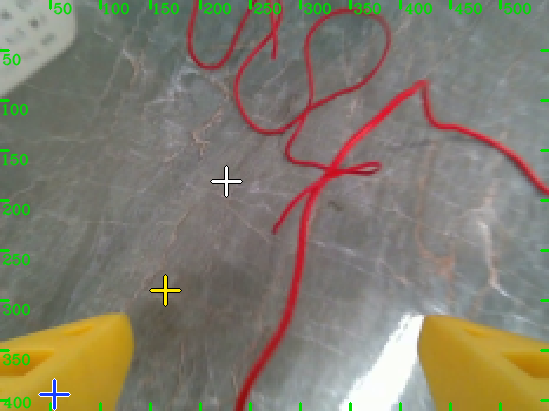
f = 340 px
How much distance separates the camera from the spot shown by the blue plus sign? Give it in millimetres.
The distance from the camera to the spot shown by the blue plus sign comes out to 64 millimeters.

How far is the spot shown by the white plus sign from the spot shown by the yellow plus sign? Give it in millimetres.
Between the spot shown by the white plus sign and the spot shown by the yellow plus sign, the distance is 57 millimeters.

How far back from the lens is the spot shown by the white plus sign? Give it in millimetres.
The distance between the lens and the spot shown by the white plus sign is 163 millimeters.

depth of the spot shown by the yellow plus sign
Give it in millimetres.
The estimated depth of the spot shown by the yellow plus sign from the camera is 148 millimeters.

